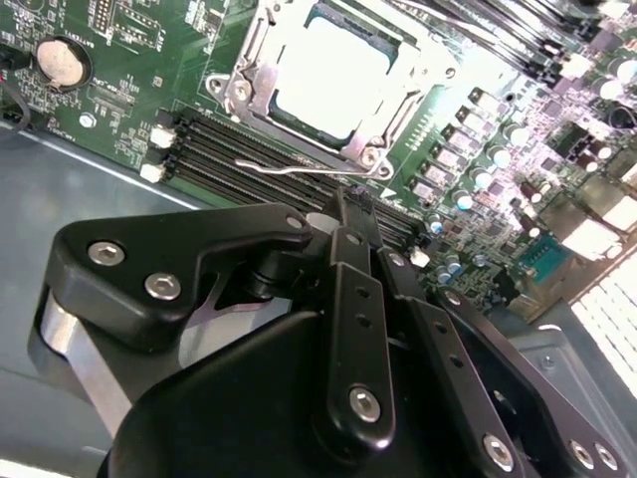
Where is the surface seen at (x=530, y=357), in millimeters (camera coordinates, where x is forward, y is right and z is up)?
(192, 105, -59)

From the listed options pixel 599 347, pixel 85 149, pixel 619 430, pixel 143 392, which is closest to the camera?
pixel 143 392

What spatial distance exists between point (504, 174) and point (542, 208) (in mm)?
33

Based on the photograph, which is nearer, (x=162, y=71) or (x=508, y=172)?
(x=162, y=71)

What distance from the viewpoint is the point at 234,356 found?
0.07 meters

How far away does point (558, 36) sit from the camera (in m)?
0.17

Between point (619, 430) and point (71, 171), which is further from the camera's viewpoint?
point (71, 171)

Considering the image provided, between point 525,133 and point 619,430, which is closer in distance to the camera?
point 619,430

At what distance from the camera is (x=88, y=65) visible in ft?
0.59

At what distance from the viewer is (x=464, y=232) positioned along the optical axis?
22.7 centimetres

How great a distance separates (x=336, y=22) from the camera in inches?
6.50

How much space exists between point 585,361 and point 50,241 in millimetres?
245

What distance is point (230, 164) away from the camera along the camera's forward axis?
0.21 meters

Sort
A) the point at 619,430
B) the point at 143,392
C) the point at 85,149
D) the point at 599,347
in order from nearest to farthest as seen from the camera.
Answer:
the point at 143,392
the point at 619,430
the point at 599,347
the point at 85,149

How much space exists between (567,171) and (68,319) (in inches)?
8.92

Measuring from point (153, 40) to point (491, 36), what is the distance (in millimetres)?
150

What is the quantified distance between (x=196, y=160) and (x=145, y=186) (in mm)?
32

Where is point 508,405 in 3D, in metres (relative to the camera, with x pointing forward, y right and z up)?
(0.095, 0.046, -0.041)

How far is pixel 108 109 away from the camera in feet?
0.64

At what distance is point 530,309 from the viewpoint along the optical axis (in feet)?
0.73

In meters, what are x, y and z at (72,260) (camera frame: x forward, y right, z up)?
(0.067, -0.042, -0.004)

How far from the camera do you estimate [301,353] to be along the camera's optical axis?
0.254ft

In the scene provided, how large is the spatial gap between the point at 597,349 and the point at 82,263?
215 mm
